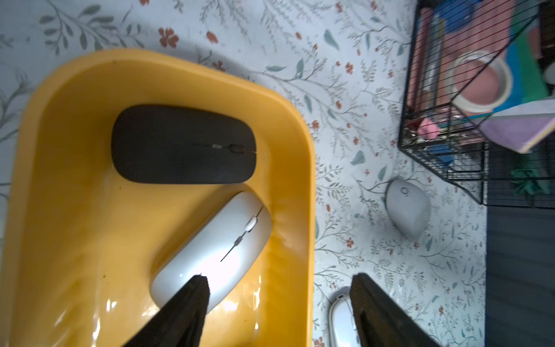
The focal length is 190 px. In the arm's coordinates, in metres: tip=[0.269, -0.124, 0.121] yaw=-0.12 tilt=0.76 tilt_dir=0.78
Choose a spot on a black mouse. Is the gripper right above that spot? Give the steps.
Black mouse: at (179, 144)
Spot straight below the gripper: (230, 247)
Error right in the picture: about -0.040 m
Error up in the picture: about 0.076 m
Picture right, in the arm's axes = (cos(yaw), sin(yaw)) = (cos(-0.12), sin(-0.12)) = (0.993, -0.120)
Picture up, in the arm's axes = (-sin(yaw), cos(yaw)) = (0.120, 0.993)
Move = error right * picture right + error up * picture up = -0.040 * (0.993, -0.120) + 0.076 * (0.120, 0.993) = (-0.031, 0.080) m
New position = tip + move = (0.269, -0.124) + (-0.031, 0.080) = (0.238, -0.044) m
Distance to move = sqrt((-0.031)^2 + 0.080^2) = 0.086 m
Lined up (within 0.02 m)? 0.086 >= 0.02, so no
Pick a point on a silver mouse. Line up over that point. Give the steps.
Silver mouse: at (216, 249)
Spot straight below the gripper: (230, 247)
Error right in the picture: about -0.011 m
Error up in the picture: about 0.000 m
Picture right, in the arm's axes = (cos(yaw), sin(yaw)) = (cos(-0.12), sin(-0.12)) = (0.993, -0.120)
Picture up, in the arm's axes = (-sin(yaw), cos(yaw)) = (0.120, 0.993)
Move = error right * picture right + error up * picture up = -0.011 * (0.993, -0.120) + 0.000 * (0.120, 0.993) = (-0.011, 0.001) m
New position = tip + move = (0.269, -0.124) + (-0.011, 0.001) = (0.258, -0.123) m
Distance to move = sqrt((-0.011)^2 + 0.001^2) = 0.011 m
Lined up to begin with (within 0.02 m)? 0.011 < 0.02, so yes
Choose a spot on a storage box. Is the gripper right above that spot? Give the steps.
Storage box: at (59, 210)
Spot straight below the gripper: (230, 247)
Error right in the picture: about -0.098 m
Error up in the picture: about 0.033 m
Picture right, in the arm's axes = (cos(yaw), sin(yaw)) = (cos(-0.12), sin(-0.12)) = (0.993, -0.120)
Picture up, in the arm's axes = (-sin(yaw), cos(yaw)) = (0.120, 0.993)
Move = error right * picture right + error up * picture up = -0.098 * (0.993, -0.120) + 0.033 * (0.120, 0.993) = (-0.093, 0.045) m
New position = tip + move = (0.269, -0.124) + (-0.093, 0.045) = (0.176, -0.079) m
Distance to move = sqrt((-0.093)^2 + 0.045^2) = 0.103 m
Lined up (within 0.02 m)? 0.103 >= 0.02, so no
